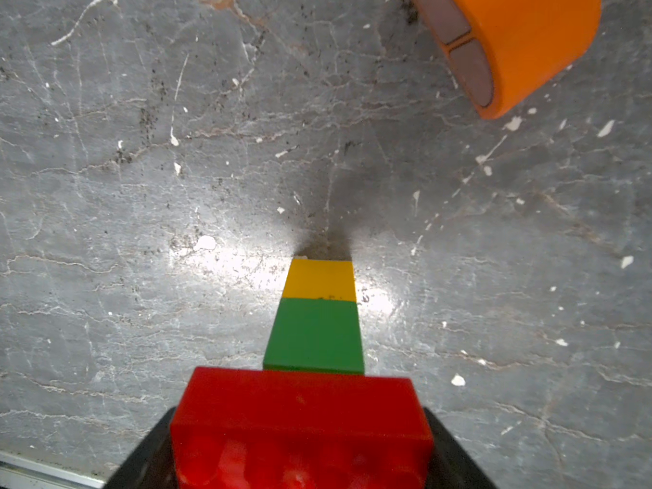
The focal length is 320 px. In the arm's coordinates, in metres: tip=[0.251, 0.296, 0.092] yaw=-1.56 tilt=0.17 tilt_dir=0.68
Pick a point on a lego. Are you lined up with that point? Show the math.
Lego: at (295, 447)
Where the gripper would land: (304, 423)
Error right in the picture ≈ 0.000 m
Error up in the picture ≈ 0.009 m (measured parallel to the ground, though from here the point appears below the landing spot)
Picture right, in the arm's axes = (cos(yaw), sin(yaw)) = (cos(-1.56), sin(-1.56)) = (0.011, -1.000)
Picture up, in the arm's axes = (-sin(yaw), cos(yaw)) = (1.000, 0.011)
Move = error right × picture right + error up × picture up = 0.000 × (0.011, -1.000) + 0.009 × (1.000, 0.011) = (0.009, 0.000) m
Goal = tip + move = (0.251, 0.296) + (0.009, 0.000) = (0.260, 0.296) m
Length of the move = √(0.009² + 0.000²) = 0.009 m
Lined up (within 0.02 m)? 0.009 < 0.02, so yes
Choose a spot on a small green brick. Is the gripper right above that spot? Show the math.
Small green brick: at (314, 342)
Where the gripper would land: (304, 423)
Error right in the picture ≈ 0.001 m
Error up in the picture ≈ 0.012 m
Picture right, in the arm's axes = (cos(yaw), sin(yaw)) = (cos(-1.56), sin(-1.56)) = (0.011, -1.000)
Picture up, in the arm's axes = (-sin(yaw), cos(yaw)) = (1.000, 0.011)
Move = error right × picture right + error up × picture up = 0.001 × (0.011, -1.000) + 0.012 × (1.000, 0.011) = (0.012, -0.001) m
Goal = tip + move = (0.251, 0.296) + (0.012, -0.001) = (0.263, 0.295) m
Length of the move = √(0.012² + (-0.001)²) = 0.012 m
Lined up (within 0.02 m)? 0.012 < 0.02, so yes
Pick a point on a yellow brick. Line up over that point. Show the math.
Yellow brick: at (317, 278)
Where the gripper would land: (304, 423)
Error right in the picture ≈ -0.001 m
Error up in the picture ≈ 0.015 m
Picture right, in the arm's axes = (cos(yaw), sin(yaw)) = (cos(-1.56), sin(-1.56)) = (0.011, -1.000)
Picture up, in the arm's axes = (-sin(yaw), cos(yaw)) = (1.000, 0.011)
Move = error right × picture right + error up × picture up = -0.001 × (0.011, -1.000) + 0.015 × (1.000, 0.011) = (0.015, 0.001) m
Goal = tip + move = (0.251, 0.296) + (0.015, 0.001) = (0.266, 0.297) m
Length of the move = √(0.015² + 0.001²) = 0.015 m
Lined up already (within 0.02 m)? 0.015 < 0.02, so yes
